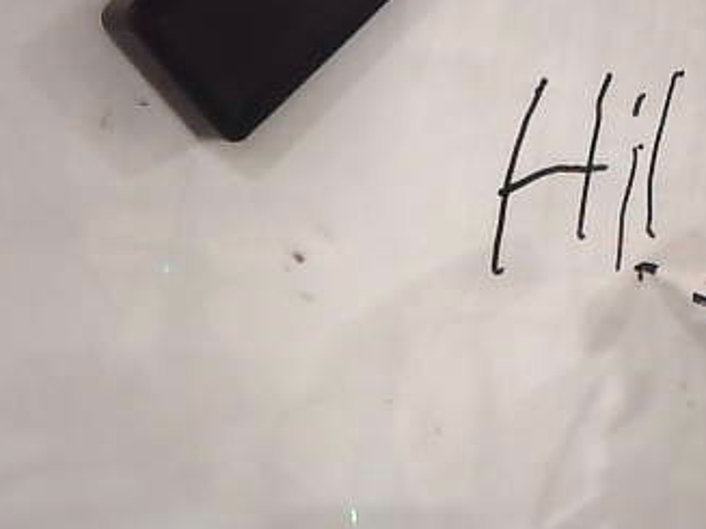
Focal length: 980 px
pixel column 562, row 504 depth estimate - 44.3 cm
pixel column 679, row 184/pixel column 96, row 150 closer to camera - pixel column 96, row 150
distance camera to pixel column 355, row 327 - 36.9 cm
